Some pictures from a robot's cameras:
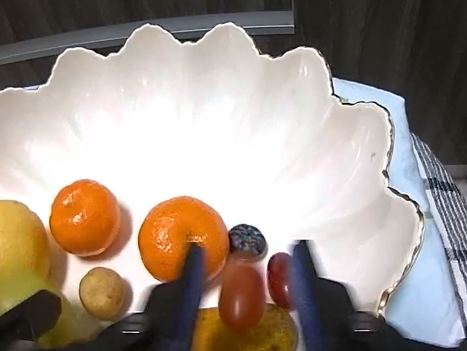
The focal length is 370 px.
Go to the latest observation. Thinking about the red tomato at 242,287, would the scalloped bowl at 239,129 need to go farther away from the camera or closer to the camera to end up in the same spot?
closer

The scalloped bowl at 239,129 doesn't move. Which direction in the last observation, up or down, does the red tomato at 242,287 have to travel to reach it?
up

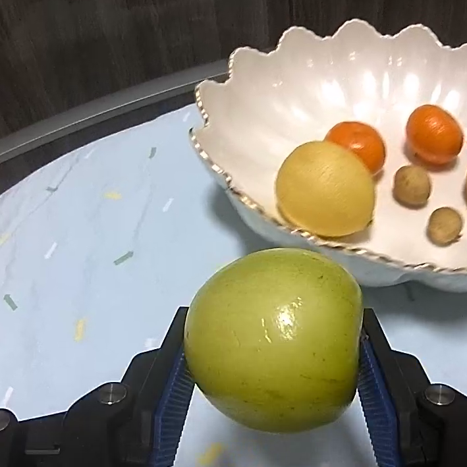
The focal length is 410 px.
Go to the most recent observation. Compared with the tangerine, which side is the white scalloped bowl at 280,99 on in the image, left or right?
left

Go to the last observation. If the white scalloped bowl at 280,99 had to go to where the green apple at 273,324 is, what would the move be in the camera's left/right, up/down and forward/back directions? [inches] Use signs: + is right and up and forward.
[-0.2, -4.8, -9.9]

